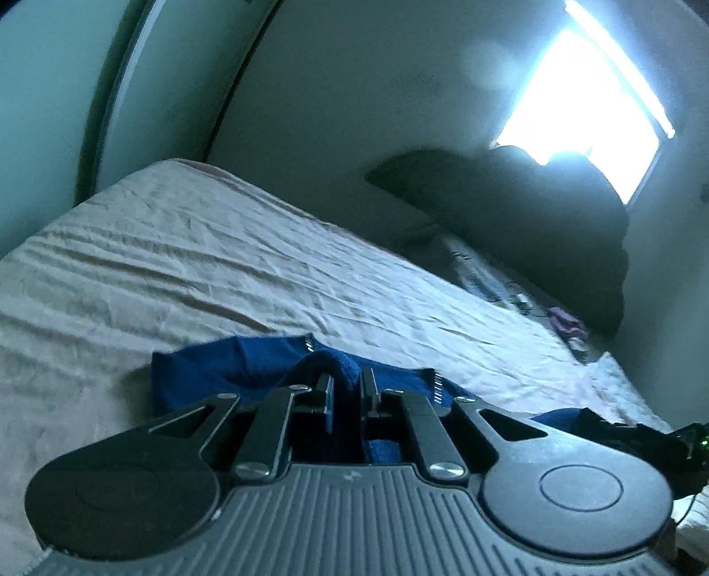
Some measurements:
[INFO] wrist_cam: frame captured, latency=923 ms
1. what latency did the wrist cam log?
923 ms
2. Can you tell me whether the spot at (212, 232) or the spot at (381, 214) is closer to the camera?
The spot at (212, 232) is nearer.
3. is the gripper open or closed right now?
The gripper looks closed, or very nearly so.
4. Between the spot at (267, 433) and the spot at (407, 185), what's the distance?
About 152.8cm, straight-line.
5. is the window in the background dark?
No, bright light is coming through it.
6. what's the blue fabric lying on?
a bed with a pale, wrinkled sheet
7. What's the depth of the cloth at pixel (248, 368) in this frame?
The camera is 28.6cm from the cloth at pixel (248, 368).
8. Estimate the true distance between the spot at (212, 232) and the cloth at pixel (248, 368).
roughly 25.7cm
